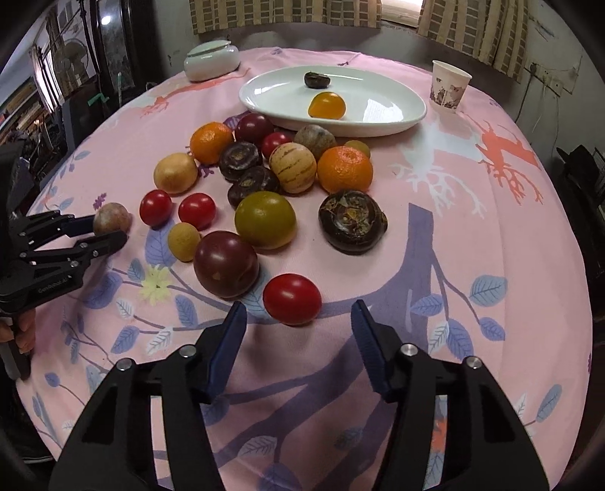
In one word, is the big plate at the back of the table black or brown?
White
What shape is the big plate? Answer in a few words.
A wide oval
how far between the spot at column 421, row 133 and the red tomato @ column 292, row 298
Use meters. Just the number.
0.267
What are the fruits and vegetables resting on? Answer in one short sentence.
Most of them rest on a table covered with a pink cloth printed with branches and leaves, and two are on a plate.
